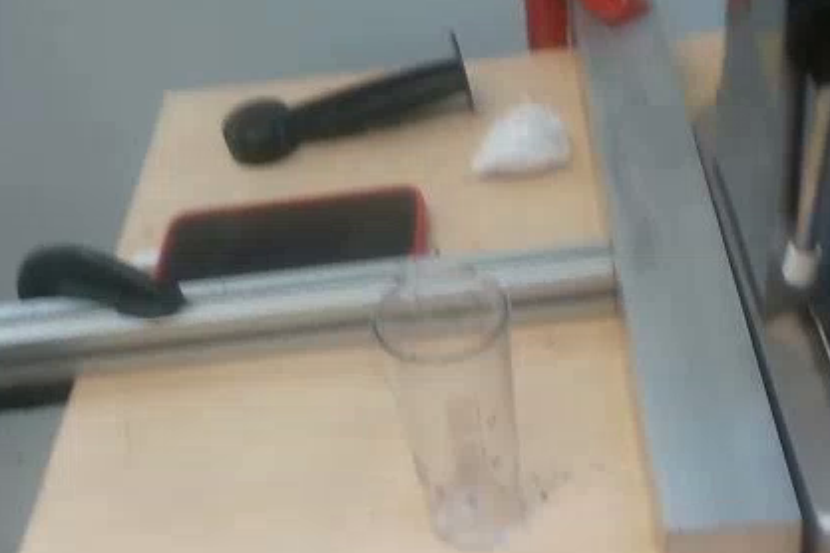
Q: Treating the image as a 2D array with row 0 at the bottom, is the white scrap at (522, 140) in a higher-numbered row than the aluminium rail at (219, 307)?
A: Yes
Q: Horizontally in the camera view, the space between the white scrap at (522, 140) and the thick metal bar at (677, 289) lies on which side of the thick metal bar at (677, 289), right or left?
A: Left
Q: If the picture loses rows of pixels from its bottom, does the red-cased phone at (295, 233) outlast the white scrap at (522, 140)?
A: No
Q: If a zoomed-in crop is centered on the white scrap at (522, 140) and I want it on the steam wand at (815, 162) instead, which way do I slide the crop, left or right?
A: Right
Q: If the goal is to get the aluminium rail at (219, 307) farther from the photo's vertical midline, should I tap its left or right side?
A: Right
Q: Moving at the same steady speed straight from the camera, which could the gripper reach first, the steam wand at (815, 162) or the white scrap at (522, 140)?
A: The steam wand
